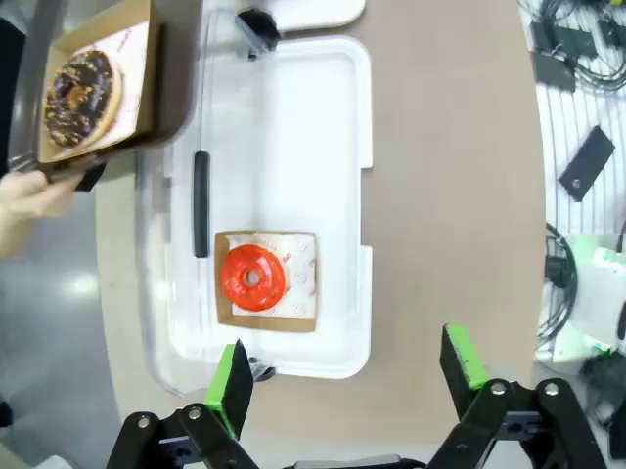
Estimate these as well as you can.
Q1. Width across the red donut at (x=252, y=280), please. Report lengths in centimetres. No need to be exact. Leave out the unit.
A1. 9

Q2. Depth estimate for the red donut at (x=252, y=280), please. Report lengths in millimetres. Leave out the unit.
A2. 471

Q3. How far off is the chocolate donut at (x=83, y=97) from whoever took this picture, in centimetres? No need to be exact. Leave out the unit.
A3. 25

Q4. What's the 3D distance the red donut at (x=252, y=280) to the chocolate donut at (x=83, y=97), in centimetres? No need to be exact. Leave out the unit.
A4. 31

